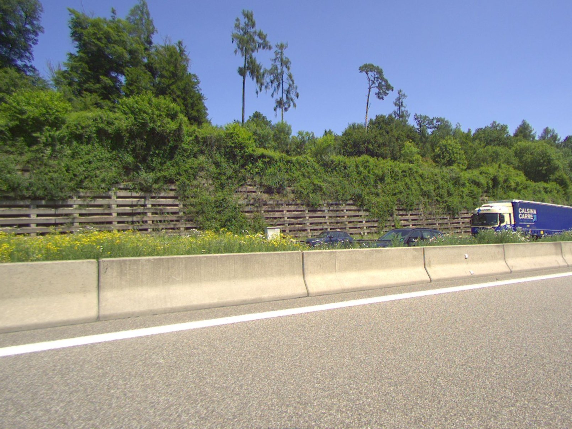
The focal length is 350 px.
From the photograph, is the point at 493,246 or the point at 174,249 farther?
the point at 493,246

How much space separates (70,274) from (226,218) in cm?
2504

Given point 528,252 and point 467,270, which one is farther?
point 528,252

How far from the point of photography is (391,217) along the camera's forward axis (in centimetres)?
4003

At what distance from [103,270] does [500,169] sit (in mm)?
59519

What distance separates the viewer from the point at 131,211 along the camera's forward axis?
1058 inches

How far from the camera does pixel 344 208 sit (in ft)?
121

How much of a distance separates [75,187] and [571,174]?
289 ft

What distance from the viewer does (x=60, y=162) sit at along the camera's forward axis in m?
24.8

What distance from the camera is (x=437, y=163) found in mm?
54811

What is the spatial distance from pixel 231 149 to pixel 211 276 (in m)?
26.8

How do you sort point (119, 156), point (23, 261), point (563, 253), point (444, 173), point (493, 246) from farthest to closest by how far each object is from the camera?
point (444, 173), point (119, 156), point (563, 253), point (493, 246), point (23, 261)

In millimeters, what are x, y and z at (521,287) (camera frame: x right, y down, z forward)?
(5106, 1532, 7518)

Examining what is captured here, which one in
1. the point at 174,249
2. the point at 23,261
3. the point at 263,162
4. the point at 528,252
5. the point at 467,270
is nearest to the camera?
the point at 23,261

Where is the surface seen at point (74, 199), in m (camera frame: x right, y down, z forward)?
(-14.75, -1.01, 24.92)

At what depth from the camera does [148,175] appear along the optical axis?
1076 inches

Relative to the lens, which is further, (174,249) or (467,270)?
(467,270)

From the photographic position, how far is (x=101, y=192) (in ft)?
85.1

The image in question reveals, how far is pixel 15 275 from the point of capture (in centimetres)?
466

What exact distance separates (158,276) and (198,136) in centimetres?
2655

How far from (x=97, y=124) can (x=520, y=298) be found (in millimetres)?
28212

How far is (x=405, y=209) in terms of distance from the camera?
136 feet

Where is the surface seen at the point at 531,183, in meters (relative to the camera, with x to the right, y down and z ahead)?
(41.09, -5.02, 58.32)
